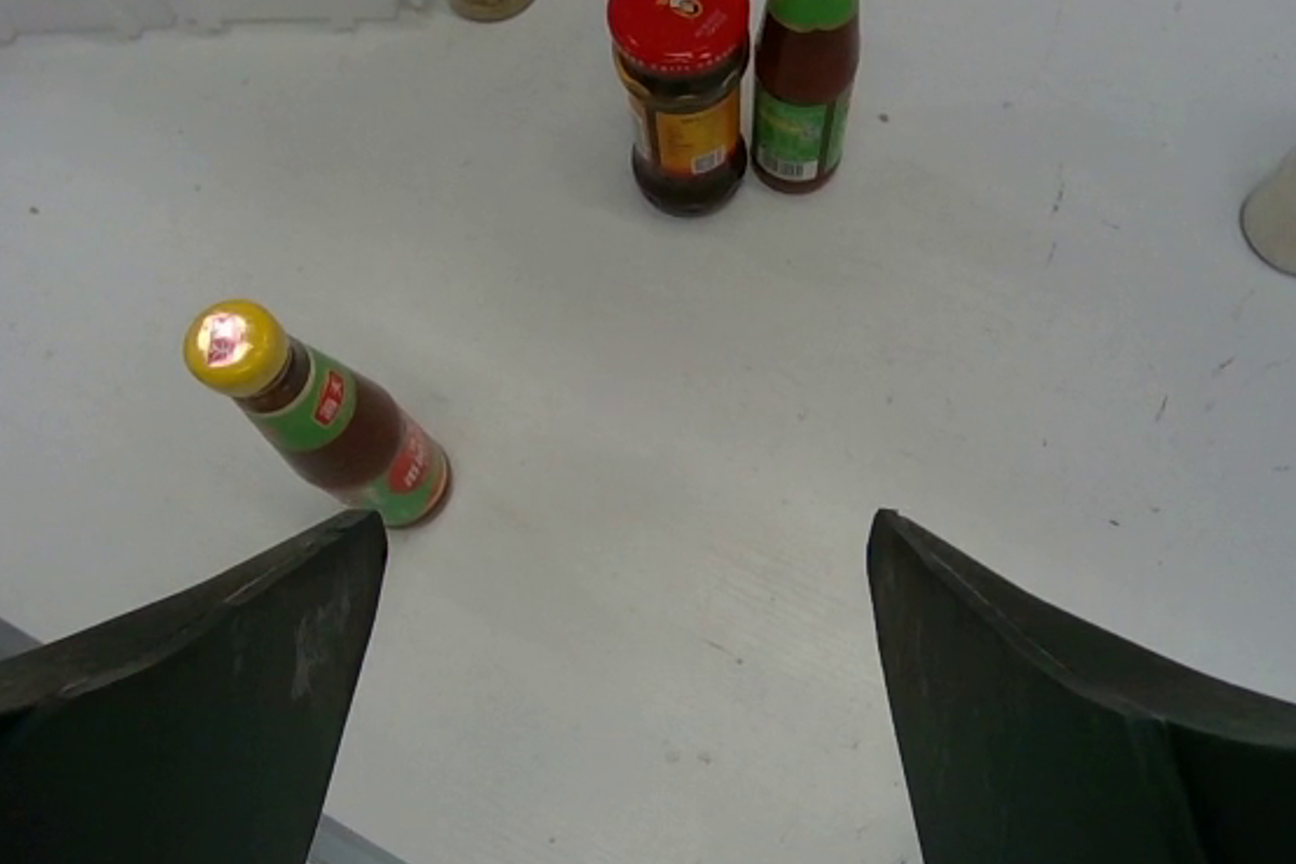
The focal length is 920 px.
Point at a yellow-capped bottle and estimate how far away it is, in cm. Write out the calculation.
Location: (330, 421)
Opposite edges: (280, 453), (356, 373)
Apparent size = sqrt((356 - 280)**2 + (453 - 373)**2) = 110 px
Actual size ~ 4.3 cm
Distance from the camera = focal length * actual size / apparent size = 920 * 4.3 / 110 = 36.0 cm
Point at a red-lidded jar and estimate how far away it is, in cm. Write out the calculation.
Location: (678, 8)
Opposite edges: (624, 84), (739, 84)
Apparent size = 739 - 624 = 115 px
Actual size ~ 5.5 cm
Distance from the camera = focal length * actual size / apparent size = 920 * 5.5 / 115 = 44.0 cm
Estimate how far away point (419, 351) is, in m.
0.518
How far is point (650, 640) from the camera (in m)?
0.456
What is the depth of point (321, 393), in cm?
35.1
